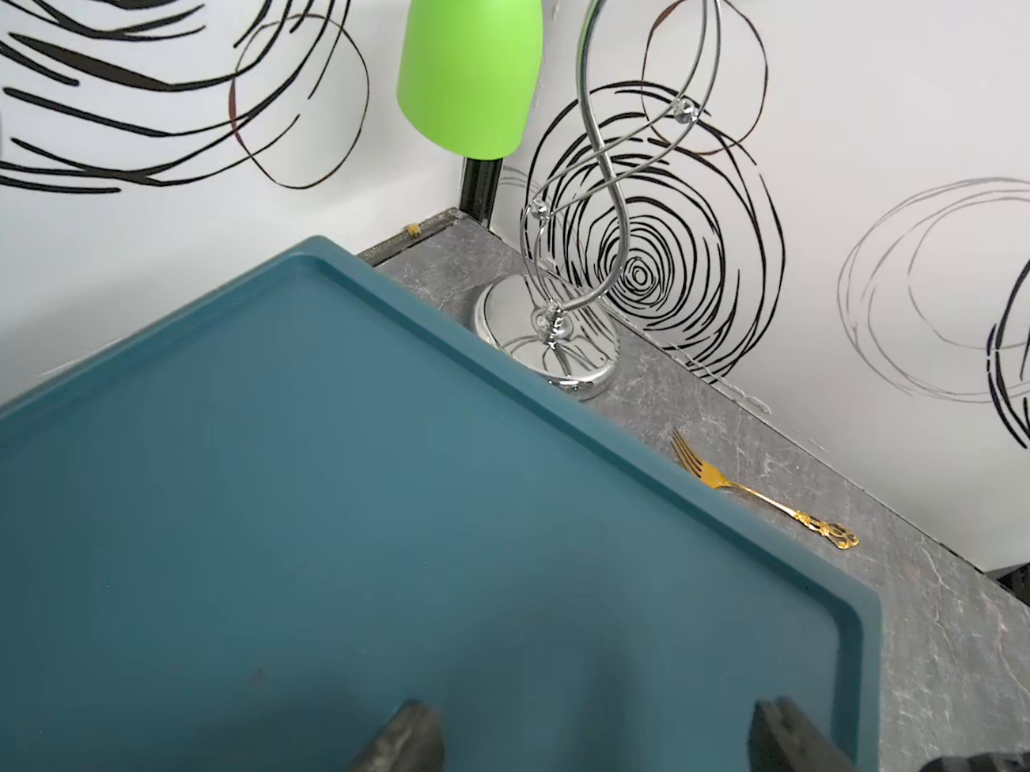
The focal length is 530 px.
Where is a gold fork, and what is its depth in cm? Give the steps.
Location: (845, 539)
Opposite edges: (673, 446), (848, 548)
Size in the image = √((848 − 673)² + (548 − 446)²) = 203 px
Physical size ≈ 18.5 cm
Depth = focal length × physical size / size in the image = 530 × 18.5 / 203 = 48.3 cm
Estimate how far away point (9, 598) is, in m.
0.100
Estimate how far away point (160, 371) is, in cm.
13.3
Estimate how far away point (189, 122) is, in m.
0.342
